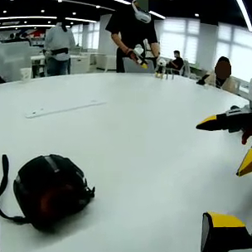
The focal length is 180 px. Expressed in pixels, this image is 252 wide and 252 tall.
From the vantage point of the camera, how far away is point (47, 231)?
0.589 feet

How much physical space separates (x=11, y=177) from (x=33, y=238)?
0.430ft

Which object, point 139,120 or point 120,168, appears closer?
point 120,168

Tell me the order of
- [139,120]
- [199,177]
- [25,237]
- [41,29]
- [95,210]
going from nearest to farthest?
[25,237] < [95,210] < [199,177] < [139,120] < [41,29]

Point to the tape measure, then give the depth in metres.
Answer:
(51, 188), 0.157 metres

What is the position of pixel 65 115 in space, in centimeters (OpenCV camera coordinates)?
(-18.4, -3.3, 51.6)

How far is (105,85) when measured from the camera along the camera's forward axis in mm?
947

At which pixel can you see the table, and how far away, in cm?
(118, 123), 50.7 cm

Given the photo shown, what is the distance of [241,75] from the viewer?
14.330 ft

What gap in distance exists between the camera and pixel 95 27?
563.7 cm

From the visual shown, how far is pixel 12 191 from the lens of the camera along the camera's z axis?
0.730 feet

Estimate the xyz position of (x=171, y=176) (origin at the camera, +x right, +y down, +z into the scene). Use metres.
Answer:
(0.090, 0.096, 0.319)

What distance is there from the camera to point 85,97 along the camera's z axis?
2.333 feet

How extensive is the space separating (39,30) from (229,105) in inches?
253.52

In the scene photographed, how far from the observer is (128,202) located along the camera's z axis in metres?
0.250

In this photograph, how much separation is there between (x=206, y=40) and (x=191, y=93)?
5.110m

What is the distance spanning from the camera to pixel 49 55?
2432mm

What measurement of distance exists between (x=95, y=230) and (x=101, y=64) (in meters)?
5.661

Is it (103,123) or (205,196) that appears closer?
(205,196)
